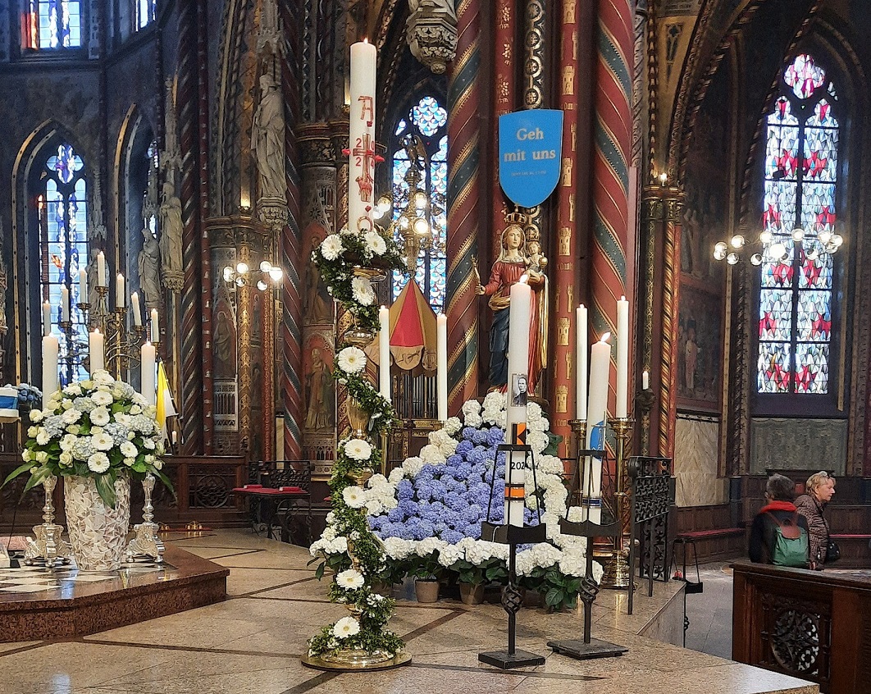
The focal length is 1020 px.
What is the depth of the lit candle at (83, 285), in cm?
760.5
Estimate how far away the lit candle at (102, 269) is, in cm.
749.4
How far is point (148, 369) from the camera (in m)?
5.992
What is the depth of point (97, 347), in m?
5.746
